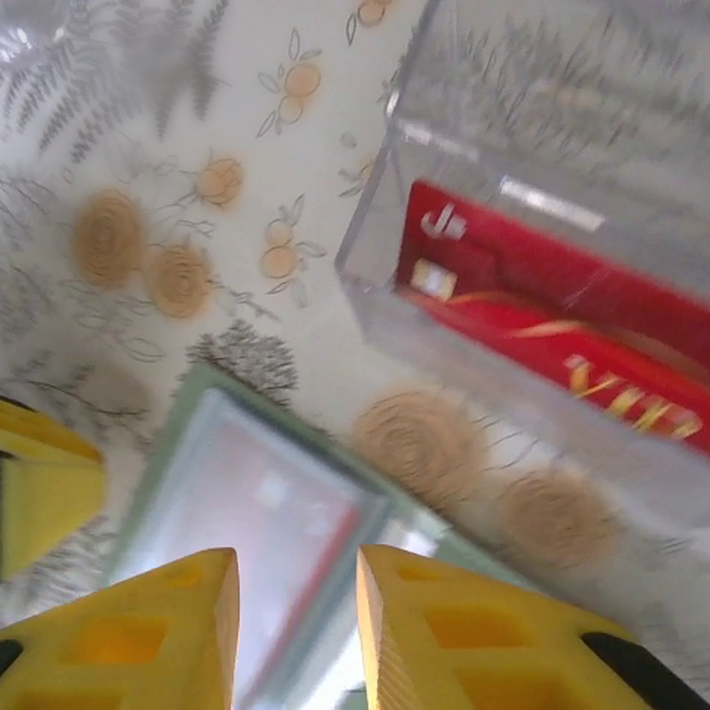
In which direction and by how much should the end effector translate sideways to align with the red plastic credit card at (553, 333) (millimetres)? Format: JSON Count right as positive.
{"right_mm": 59}
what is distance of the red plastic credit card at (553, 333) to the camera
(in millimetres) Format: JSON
{"estimate_mm": 131}
